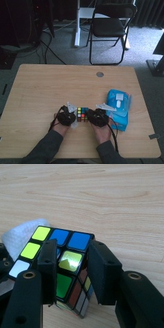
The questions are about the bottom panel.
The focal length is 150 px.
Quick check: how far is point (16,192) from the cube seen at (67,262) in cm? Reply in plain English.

The vector from point (16,192) to the cube seen at (67,262) has a length of 27.1cm.

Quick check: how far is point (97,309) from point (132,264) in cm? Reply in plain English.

The vector from point (97,309) to point (132,264) has a length of 5.8cm.

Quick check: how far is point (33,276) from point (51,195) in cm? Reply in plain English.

The vector from point (33,276) to point (51,195) has a length of 22.3cm.

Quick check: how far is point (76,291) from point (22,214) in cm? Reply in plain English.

The vector from point (76,291) to point (22,214) has a length of 20.5cm.

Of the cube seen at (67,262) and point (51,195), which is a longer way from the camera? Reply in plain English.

Measured from the camera, the farther of the cube seen at (67,262) and point (51,195) is point (51,195).

